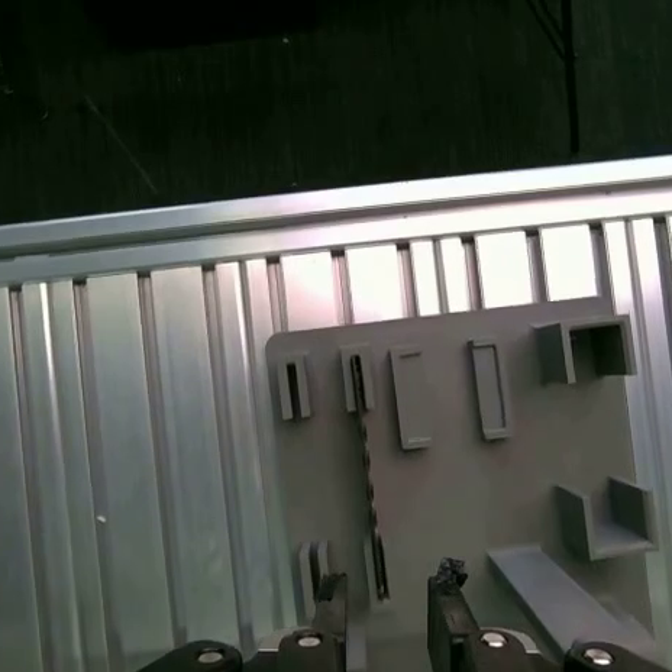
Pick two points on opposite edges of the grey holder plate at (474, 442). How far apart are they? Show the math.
True size ≈ 20.5 cm
Edges: (286, 518), (631, 478)
Size in pixels = √((631 - 286)² + (518 - 478)²) = 347 px
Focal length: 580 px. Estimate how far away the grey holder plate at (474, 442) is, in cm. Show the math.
Distance from the camera = focal length × true size / size in pixels = 580 × 20.5 / 347 = 34.3 cm
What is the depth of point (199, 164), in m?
1.151
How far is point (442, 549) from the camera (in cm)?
33.5
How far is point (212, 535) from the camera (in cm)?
34.1
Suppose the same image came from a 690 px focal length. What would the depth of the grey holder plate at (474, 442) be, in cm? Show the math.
Distance from the camera = focal length × true size / size in pixels = 690 × 20.5 / 347 = 40.8 cm
